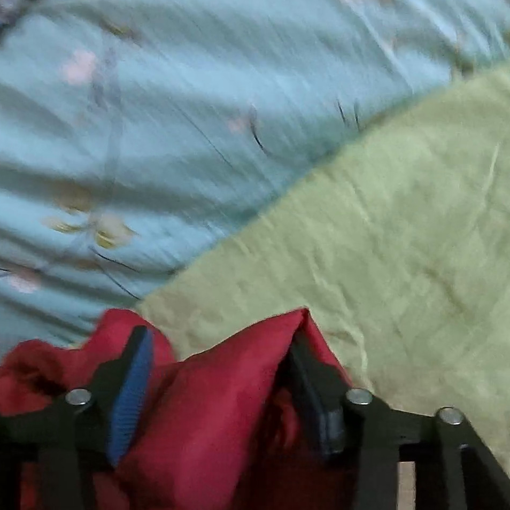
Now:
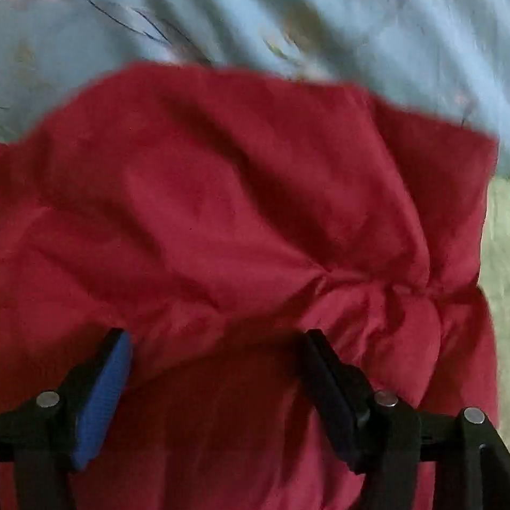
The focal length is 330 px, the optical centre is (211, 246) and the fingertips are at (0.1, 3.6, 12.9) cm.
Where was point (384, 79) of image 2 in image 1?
[155, 178]
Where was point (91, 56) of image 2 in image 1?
out of view
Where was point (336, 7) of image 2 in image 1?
[74, 159]
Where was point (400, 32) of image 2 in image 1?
[136, 128]
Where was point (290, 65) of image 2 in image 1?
[86, 230]
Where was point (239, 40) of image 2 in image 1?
[36, 242]
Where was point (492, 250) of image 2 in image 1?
[374, 237]
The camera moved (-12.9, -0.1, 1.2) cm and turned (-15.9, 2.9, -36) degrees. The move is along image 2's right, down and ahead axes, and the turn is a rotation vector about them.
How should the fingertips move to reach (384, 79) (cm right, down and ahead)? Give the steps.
Same point in image 1: (155, 178)
Lens distortion: too large to triangulate
Estimated depth ≈ 20.8 cm
Right of the camera ≈ 13.5 cm
Down from the camera ≈ -13.1 cm
From the fingertips = (right, down, depth) − fingertips = (13.5, -13.1, 20.8) − (0.1, 3.6, 12.9) = (13.4, -16.7, 7.9) cm
Is that point where the fingertips would close? no
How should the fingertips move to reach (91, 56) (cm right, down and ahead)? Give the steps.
Same point in image 1: out of view, so can't triangulate
Estimated depth ≈ 24.3 cm
Right of the camera ≈ -10.7 cm
Down from the camera ≈ -16.9 cm
From the fingertips = (right, down, depth) − fingertips = (-10.7, -16.9, 24.3) − (0.1, 3.6, 12.9) = (-10.8, -20.5, 11.4) cm
Is that point where the fingertips would close? no
